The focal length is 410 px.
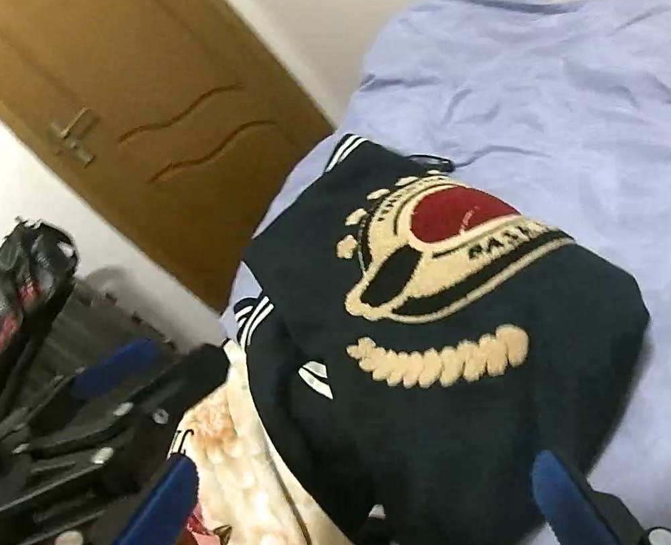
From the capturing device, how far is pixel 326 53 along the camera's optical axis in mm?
1340

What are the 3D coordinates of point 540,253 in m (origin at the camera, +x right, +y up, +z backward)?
(0.131, 0.016, -0.244)

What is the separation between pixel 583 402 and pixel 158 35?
1.458 meters

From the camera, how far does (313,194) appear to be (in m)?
0.451

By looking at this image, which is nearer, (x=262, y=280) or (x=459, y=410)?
(x=459, y=410)

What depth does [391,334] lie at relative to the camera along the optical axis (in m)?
0.311

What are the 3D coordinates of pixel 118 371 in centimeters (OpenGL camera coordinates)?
(-12.5, -5.1, -20.7)

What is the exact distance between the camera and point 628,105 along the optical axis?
36.4 cm

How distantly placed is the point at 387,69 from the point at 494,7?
228 millimetres

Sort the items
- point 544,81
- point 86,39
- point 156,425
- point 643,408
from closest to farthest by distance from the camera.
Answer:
point 156,425 → point 643,408 → point 544,81 → point 86,39

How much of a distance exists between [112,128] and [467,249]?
47.65 inches

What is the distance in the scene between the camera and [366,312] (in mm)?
350

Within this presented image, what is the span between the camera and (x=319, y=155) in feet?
2.154

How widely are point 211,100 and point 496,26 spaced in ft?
3.206

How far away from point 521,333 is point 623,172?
0.767ft

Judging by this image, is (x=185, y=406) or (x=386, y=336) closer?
(x=185, y=406)

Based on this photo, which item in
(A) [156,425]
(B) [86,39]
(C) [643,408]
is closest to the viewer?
(A) [156,425]

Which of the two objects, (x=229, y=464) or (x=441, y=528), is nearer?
(x=441, y=528)

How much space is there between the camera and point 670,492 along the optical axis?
6.04 inches

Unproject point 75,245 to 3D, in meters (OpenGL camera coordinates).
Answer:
(-0.794, 0.115, -1.089)

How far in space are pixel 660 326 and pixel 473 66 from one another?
511mm

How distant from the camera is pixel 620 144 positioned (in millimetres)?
346

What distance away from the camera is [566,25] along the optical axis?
1.578 feet
